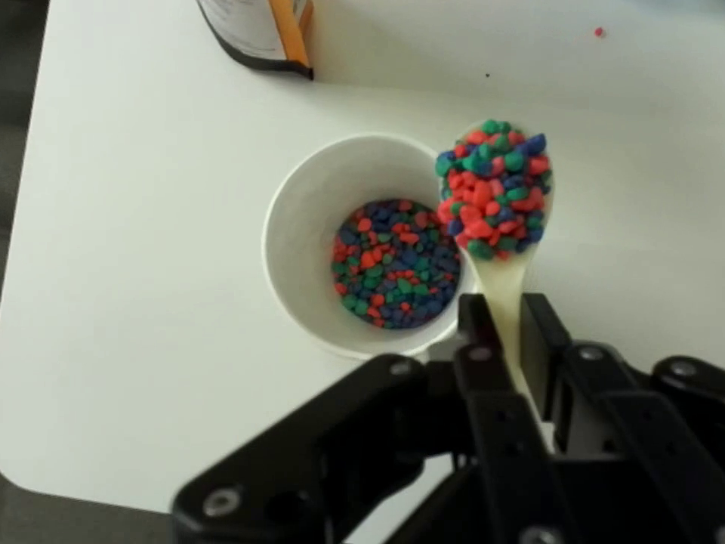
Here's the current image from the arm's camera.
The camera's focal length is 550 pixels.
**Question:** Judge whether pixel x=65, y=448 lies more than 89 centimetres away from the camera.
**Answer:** No

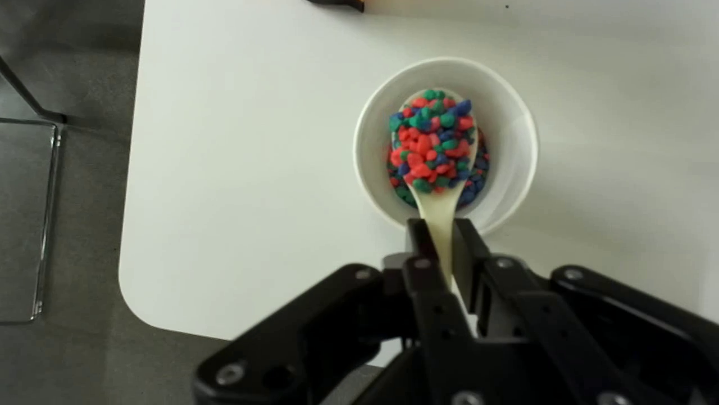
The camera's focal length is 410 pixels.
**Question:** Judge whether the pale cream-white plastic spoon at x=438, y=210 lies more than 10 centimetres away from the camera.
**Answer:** Yes

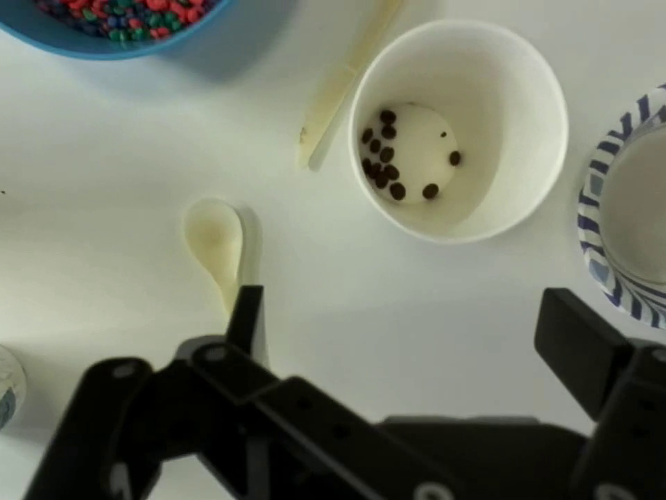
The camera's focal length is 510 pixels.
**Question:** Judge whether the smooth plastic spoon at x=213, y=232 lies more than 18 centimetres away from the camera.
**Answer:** Yes

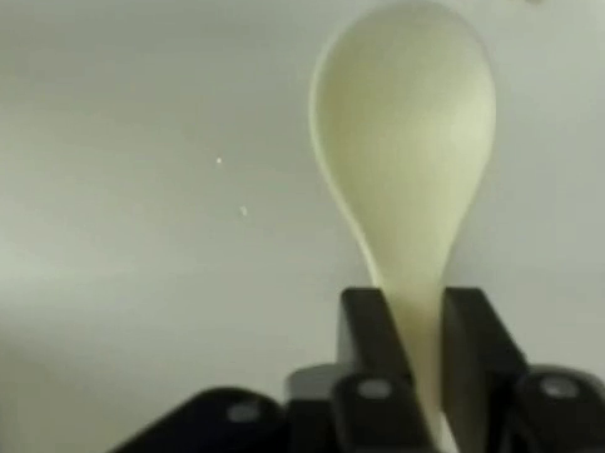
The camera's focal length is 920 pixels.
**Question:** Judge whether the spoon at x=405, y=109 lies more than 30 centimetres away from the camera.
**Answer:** No

